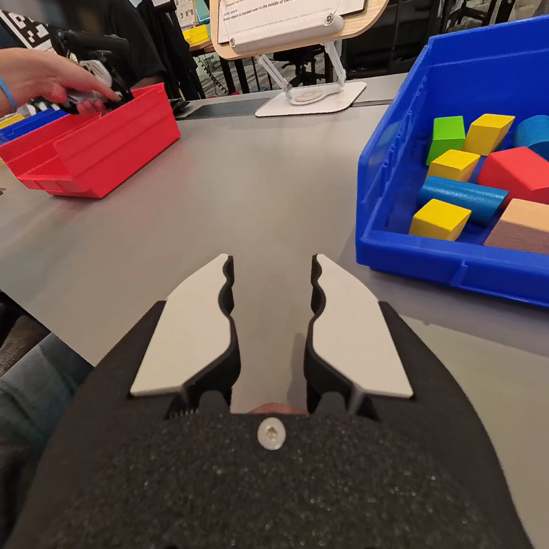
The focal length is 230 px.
Operator: If you measured from the camera, would the spot at (427, 105) or the spot at (307, 423) be closer?
Robot: The spot at (307, 423)
Operator: Does the spot at (180, 14) or the spot at (235, 236) sit farther from the camera?
Robot: The spot at (180, 14)
Operator: Estimate the distance from the camera to the spot at (400, 263). In cm, please.
Robot: 16.3 cm
Operator: Between the spot at (63, 51) and the spot at (404, 197), what's closest to the camera?
Robot: The spot at (404, 197)
Operator: What is the direct line distance between the spot at (235, 236) and the spot at (427, 105), in cm?
Robot: 30.5 cm
Operator: I'm wondering how far the spot at (400, 263) is from the spot at (307, 423). In cm, please.
Robot: 14.4 cm
